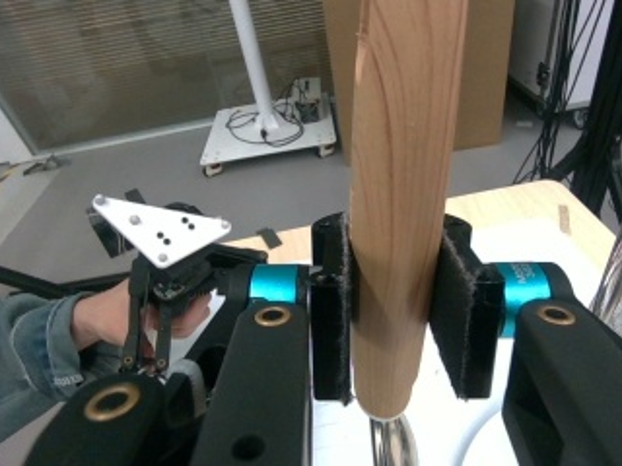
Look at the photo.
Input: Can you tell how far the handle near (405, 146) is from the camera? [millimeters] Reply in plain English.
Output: The handle near (405, 146) sits about 74 millimetres away.
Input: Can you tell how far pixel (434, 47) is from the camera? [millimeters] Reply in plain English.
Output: Pixel (434, 47) sits about 66 millimetres away.
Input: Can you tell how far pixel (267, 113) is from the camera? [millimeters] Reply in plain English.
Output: Pixel (267, 113) sits about 2183 millimetres away.
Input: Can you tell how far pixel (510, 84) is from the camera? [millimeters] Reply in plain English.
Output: Pixel (510, 84) sits about 2181 millimetres away.
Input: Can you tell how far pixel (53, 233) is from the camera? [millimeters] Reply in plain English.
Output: Pixel (53, 233) sits about 1989 millimetres away.
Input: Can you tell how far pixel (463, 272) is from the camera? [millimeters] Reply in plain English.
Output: Pixel (463, 272) sits about 78 millimetres away.
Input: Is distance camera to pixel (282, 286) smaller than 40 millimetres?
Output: no
